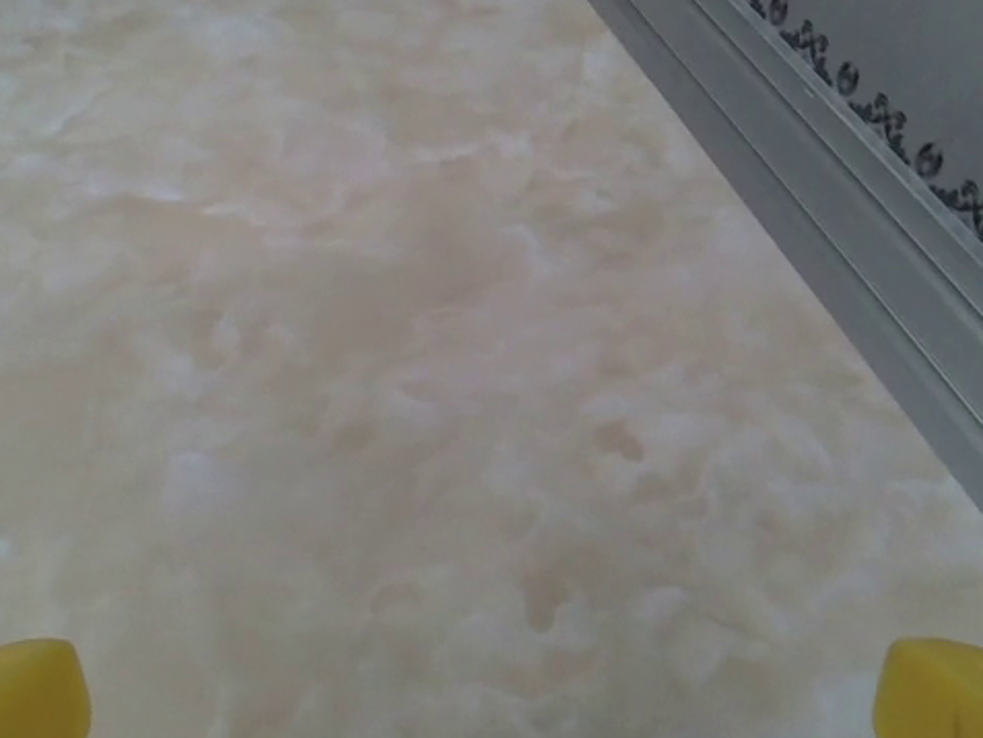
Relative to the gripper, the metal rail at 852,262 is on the right.
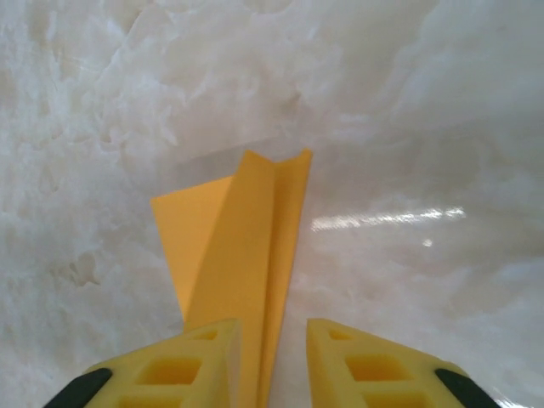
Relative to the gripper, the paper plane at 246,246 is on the left.
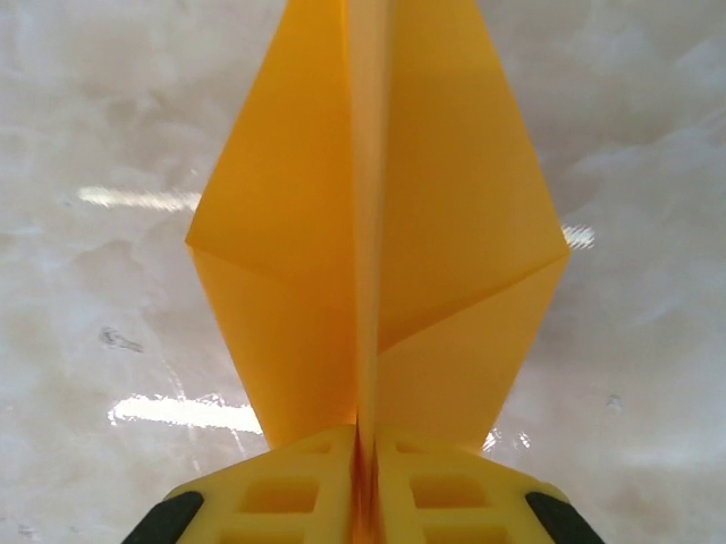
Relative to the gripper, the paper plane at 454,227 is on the right.
